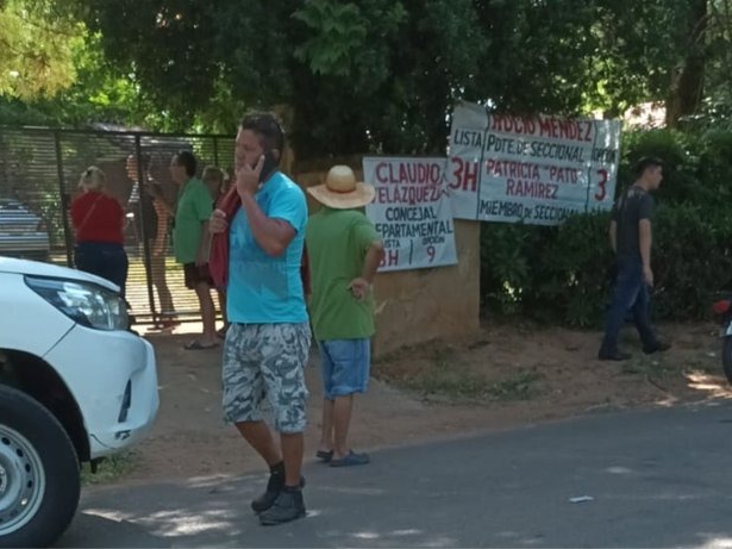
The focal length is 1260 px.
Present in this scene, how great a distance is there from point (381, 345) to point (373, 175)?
149 cm

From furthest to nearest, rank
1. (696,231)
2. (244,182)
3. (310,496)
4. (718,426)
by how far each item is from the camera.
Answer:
(696,231)
(718,426)
(310,496)
(244,182)

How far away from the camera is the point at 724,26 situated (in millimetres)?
14674

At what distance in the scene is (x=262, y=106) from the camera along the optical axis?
36.6 feet

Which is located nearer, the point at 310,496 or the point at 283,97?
the point at 310,496

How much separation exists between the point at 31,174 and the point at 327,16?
387 cm

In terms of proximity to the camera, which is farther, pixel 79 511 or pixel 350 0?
pixel 350 0

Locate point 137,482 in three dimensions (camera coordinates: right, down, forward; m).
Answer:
(-1.37, 1.25, 7.58)

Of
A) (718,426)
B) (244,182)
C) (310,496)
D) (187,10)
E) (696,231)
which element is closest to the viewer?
(244,182)

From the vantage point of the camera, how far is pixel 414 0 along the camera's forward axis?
1040cm

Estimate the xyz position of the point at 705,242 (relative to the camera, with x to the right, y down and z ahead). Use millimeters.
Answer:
(3316, -314, 12371)

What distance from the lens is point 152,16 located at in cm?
1051

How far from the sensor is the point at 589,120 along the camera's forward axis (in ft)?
40.8

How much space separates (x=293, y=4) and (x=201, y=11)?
79cm

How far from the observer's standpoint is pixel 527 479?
7086 mm

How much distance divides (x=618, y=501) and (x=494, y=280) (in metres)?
5.89

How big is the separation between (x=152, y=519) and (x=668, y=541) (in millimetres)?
2575

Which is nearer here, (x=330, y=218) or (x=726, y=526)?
(x=726, y=526)

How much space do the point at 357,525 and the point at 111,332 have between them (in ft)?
5.04

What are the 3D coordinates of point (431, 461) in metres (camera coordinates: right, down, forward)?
(0.40, 1.15, 7.80)

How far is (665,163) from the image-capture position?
512 inches

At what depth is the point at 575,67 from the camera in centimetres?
1152

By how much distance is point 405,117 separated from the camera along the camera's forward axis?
11042 millimetres
